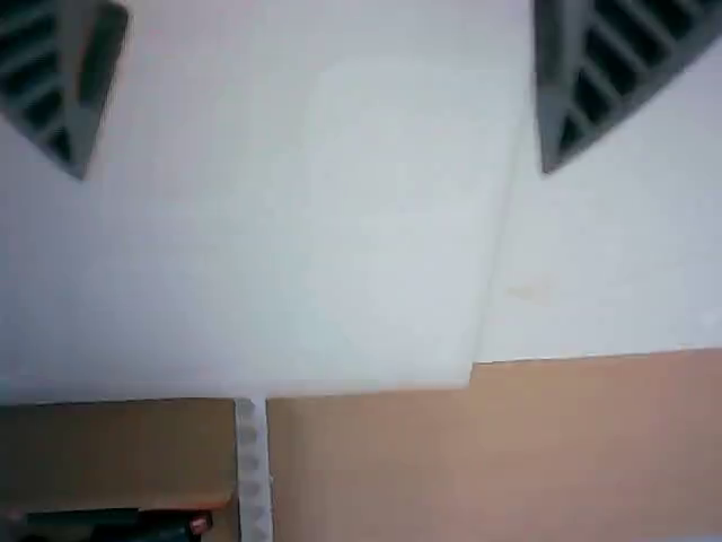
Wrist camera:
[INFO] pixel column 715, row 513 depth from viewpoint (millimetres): 217
